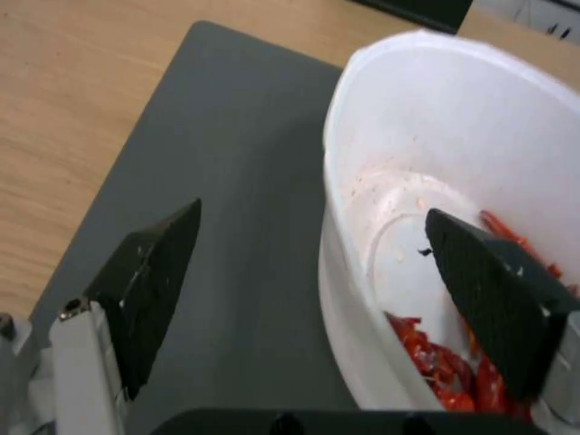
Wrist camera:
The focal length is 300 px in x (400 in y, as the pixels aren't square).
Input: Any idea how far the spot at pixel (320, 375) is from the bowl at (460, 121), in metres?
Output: approx 0.185 m
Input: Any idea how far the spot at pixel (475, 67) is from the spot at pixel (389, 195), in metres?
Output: approx 0.095 m
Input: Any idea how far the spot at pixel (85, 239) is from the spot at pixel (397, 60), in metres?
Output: approx 0.239 m
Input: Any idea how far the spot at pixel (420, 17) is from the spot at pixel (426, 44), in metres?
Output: approx 0.274 m
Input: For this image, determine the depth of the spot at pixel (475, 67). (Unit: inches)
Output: Around 8.6 in.
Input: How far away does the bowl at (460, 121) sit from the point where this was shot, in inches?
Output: It's roughly 9.3 in from the lens.
